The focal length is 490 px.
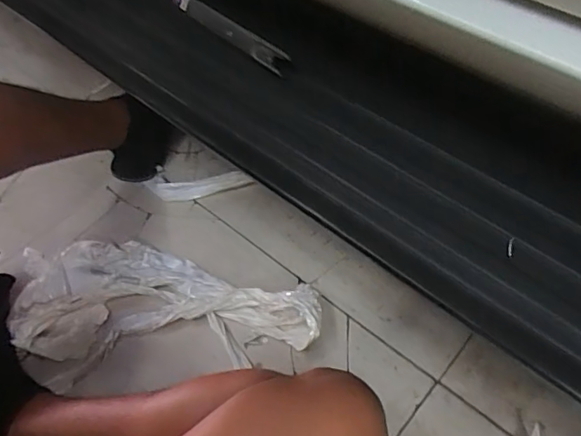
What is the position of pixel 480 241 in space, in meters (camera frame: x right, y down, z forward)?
(0.110, 0.014, 0.278)

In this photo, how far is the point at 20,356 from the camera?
66.0cm

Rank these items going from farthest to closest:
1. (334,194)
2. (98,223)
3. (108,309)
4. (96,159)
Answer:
1. (96,159)
2. (98,223)
3. (108,309)
4. (334,194)

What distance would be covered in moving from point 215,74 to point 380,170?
6.31 inches

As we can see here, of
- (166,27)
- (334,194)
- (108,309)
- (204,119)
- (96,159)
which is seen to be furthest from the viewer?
(96,159)

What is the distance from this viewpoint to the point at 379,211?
0.299 meters

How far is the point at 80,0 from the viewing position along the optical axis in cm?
48.2

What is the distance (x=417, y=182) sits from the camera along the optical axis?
0.309m

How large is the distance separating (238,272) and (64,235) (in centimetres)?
30.0

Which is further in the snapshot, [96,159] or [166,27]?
[96,159]

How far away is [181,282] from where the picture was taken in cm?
71.9

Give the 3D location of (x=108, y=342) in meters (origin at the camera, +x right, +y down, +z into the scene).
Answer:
(-0.244, 0.168, 0.673)

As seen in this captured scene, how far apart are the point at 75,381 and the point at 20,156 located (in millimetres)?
298

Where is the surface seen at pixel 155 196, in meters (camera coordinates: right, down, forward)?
(-0.223, -0.036, 0.833)

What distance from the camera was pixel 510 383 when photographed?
59.9 cm

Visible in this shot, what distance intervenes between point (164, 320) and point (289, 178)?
43.1 centimetres

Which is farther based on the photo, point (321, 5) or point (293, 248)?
point (293, 248)

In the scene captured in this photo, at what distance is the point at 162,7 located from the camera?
1.515 ft

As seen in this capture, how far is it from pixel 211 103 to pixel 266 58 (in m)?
0.057

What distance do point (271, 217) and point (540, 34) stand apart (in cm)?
61.0

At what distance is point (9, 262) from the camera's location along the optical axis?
31.06 inches

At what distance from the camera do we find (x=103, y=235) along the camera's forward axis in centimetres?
80.1
